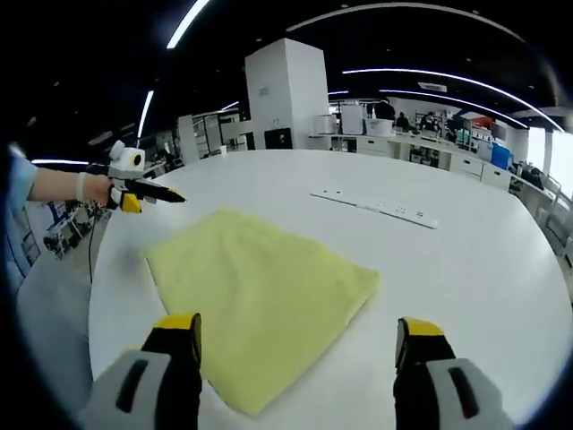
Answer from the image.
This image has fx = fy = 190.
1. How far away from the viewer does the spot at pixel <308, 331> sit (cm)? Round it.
~15 centimetres
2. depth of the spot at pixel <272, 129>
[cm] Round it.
~265 centimetres
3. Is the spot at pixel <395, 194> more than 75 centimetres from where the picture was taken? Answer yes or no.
no
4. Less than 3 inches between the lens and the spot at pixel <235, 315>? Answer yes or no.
no
